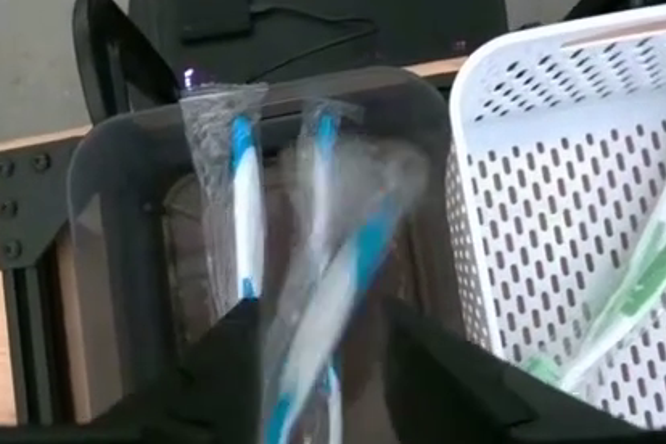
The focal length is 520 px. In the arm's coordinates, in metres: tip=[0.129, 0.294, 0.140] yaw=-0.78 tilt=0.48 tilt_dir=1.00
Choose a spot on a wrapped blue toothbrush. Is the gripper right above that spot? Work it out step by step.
Wrapped blue toothbrush: pixel (343, 277)
Where the gripper would land: (321, 301)
Gap right in the image ~ 0.009 m
Gap up in the image ~ 0.008 m
Image right, in the arm's axes = (cos(yaw), sin(yaw)) = (cos(-0.78), sin(-0.78)) = (0.711, -0.703)
Image up, in the arm's axes = (-sin(yaw), cos(yaw)) = (0.703, 0.711)
Move = gap right * image right + gap up * image up = 0.009 * (0.711, -0.703) + 0.008 * (0.703, 0.711) = (0.012, -0.001) m
Goal = tip + move = (0.129, 0.294) + (0.012, -0.001) = (0.141, 0.293) m
Length of the move = sqrt(0.012**2 + (-0.001)**2) = 0.012 m
Lined up (within 0.02 m)? 0.012 < 0.02, so yes
